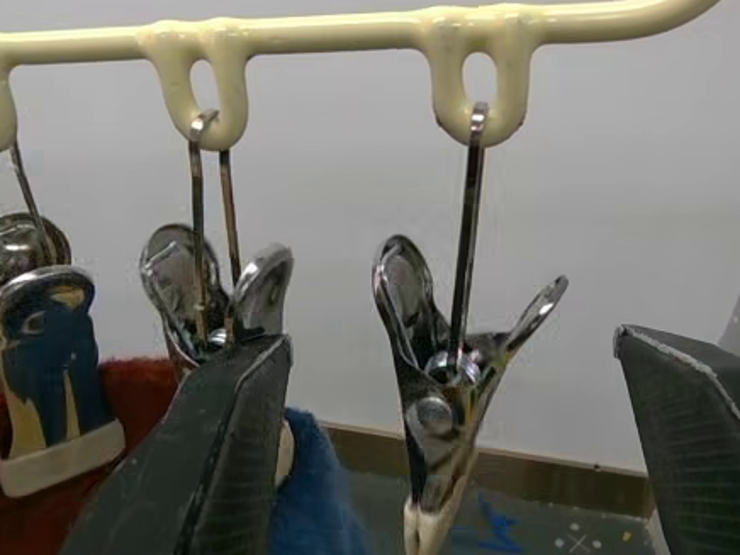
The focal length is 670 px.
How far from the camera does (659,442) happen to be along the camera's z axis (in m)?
0.09

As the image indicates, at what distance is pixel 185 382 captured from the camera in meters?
0.09

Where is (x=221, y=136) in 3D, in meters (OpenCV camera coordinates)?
(-0.035, -0.033, 0.156)

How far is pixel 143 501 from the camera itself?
2.58 inches

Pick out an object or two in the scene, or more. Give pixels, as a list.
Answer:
- empty metal clip (440, 389)

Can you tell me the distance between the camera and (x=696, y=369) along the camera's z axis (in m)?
0.08

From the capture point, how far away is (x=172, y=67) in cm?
15.0

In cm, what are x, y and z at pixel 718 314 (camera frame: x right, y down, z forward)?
(46.5, 5.0, 86.2)

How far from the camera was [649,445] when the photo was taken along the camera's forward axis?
0.10 metres

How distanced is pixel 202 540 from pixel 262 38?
0.11 metres

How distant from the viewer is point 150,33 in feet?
0.48

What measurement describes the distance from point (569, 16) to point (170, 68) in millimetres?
87

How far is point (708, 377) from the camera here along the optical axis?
78 mm
